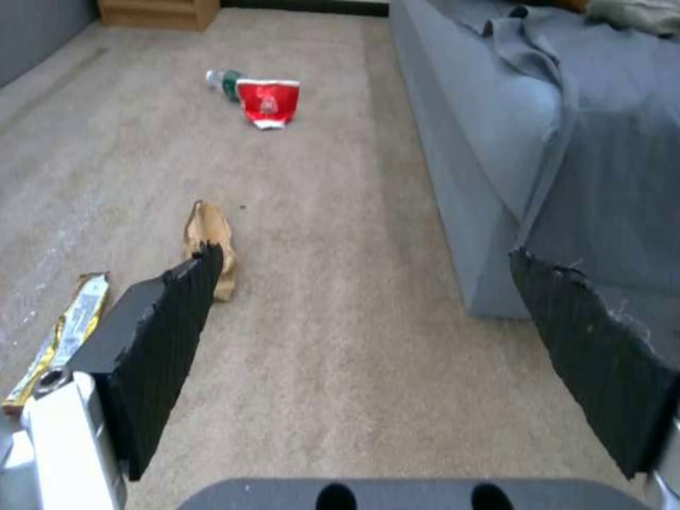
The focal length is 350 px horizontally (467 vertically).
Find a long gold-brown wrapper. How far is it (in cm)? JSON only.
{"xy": [78, 321], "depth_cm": 53.0}
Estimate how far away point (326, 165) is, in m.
0.869
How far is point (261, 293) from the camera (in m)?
0.606
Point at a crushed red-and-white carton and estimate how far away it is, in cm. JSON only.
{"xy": [268, 100], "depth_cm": 94.1}
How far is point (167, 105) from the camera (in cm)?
101.5
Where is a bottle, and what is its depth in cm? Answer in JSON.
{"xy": [218, 78], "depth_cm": 106.2}
